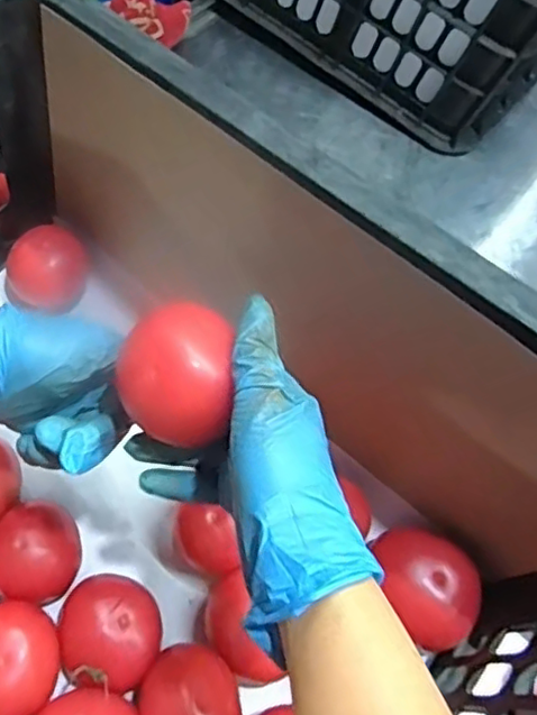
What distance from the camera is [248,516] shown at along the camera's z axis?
27.5 centimetres

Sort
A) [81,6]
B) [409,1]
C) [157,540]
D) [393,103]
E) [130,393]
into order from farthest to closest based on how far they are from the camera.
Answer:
1. [393,103]
2. [409,1]
3. [157,540]
4. [81,6]
5. [130,393]

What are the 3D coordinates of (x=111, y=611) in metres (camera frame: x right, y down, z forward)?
(-0.101, 0.152, 0.422)

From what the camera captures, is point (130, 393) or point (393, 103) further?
point (393, 103)

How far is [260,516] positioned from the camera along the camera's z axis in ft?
0.895

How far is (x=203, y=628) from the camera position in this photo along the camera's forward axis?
1.538 feet

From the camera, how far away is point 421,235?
333 mm

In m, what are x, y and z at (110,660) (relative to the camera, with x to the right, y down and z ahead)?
(-0.099, 0.178, 0.417)

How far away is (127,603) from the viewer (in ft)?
1.400

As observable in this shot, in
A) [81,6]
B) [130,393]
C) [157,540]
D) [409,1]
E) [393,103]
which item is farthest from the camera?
[393,103]

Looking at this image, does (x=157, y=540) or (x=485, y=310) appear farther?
(x=157, y=540)

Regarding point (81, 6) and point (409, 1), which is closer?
point (81, 6)

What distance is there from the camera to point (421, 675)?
0.245 metres

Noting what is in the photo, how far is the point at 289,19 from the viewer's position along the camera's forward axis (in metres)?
0.713

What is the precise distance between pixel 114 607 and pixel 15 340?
0.191 m

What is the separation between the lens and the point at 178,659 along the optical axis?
434mm

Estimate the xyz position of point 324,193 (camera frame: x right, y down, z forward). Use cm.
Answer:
(2.6, -8.6, 33.9)

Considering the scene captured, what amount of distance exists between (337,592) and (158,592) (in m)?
0.257

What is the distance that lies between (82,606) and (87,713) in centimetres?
5.5

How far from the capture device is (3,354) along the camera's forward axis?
32.0 cm

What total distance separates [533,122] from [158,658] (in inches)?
37.31

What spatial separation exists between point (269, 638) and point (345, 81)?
2.034 ft

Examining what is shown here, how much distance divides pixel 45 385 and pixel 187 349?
0.081 metres
